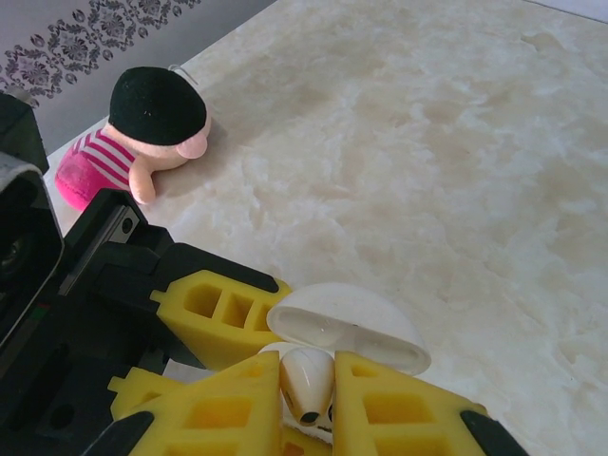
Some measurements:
With the surface at [316, 288] set to zero depth, the surface at [358, 184] sits at 9.9 inches.
The camera is separated from the whitish earbud @ [305, 380] by 3.2 inches.
In this image, the depth of the surface at [104, 300] is roughly 4.5 inches.
